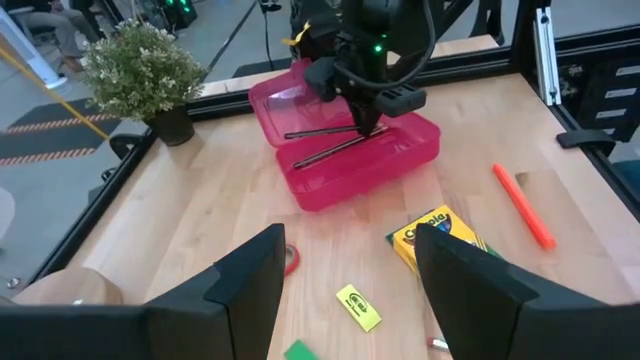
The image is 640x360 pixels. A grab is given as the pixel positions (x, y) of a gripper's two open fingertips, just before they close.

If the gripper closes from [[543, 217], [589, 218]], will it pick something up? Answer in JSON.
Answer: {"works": false, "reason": "misses"}

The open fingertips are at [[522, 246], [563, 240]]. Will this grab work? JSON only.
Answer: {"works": false, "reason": "off_balance"}

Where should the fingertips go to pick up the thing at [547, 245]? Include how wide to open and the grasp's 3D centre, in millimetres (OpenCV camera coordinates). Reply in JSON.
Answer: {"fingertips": [[504, 205], [533, 200]], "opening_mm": 32, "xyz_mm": [229, 23, 375]}

